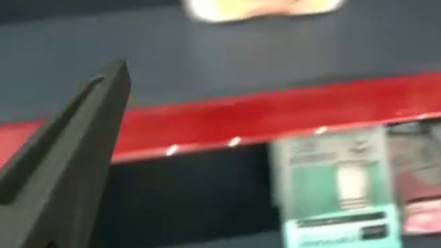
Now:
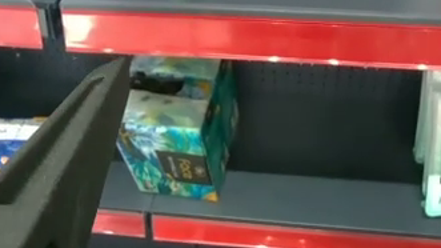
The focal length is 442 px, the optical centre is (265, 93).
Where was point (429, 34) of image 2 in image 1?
[181, 110]
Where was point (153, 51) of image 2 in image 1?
out of view
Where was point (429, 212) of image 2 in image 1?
out of view
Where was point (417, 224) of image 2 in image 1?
out of view
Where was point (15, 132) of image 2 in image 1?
out of view
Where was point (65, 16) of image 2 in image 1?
out of view
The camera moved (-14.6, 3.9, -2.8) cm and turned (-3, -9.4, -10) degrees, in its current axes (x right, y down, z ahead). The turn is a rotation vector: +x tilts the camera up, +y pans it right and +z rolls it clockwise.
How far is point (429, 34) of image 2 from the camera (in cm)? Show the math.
Same point in image 1: (181, 110)
Lens distortion: small
With the camera's turn undone = (181, 110) rotated by (3, 9.4, 10) degrees = (255, 78)
Parallax in x = 255 − 429 = -174 px
Pixels from centre = 255 − 265 = -10 px
Depth = (focal length × move right − pixels from centre × move ahead) ÷ parallax = (442 × (-14.6) − (-10) × (-2.8)) ÷ (-174) = (-6453.2 − 28) ÷ (-174) = -6481.2 ÷ (-174) = 37.2 cm
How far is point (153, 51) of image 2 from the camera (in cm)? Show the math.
Same point in image 1: out of view, so can't triangulate
Depth ≈ 40.8 cm
